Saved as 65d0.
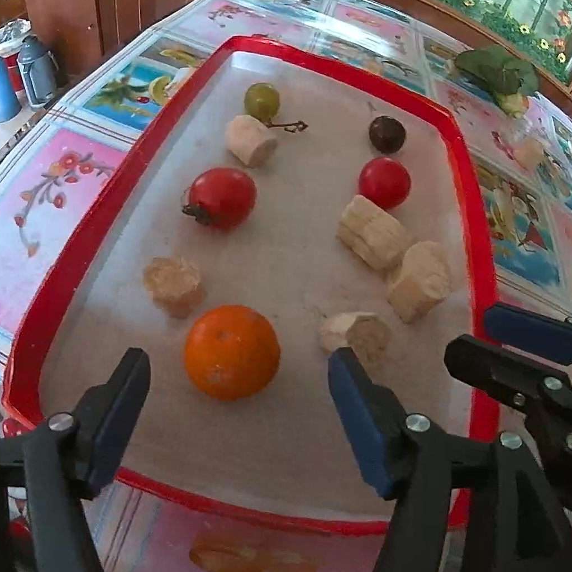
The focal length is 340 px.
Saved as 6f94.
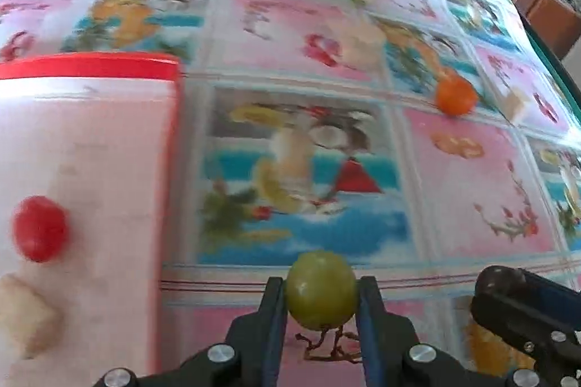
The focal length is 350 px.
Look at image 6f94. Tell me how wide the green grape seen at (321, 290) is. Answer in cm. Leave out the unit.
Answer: 2.4
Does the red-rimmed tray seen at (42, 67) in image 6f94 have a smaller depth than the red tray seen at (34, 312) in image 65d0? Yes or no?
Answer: no
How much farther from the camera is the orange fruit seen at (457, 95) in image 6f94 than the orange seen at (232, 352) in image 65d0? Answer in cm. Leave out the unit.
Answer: 14.0
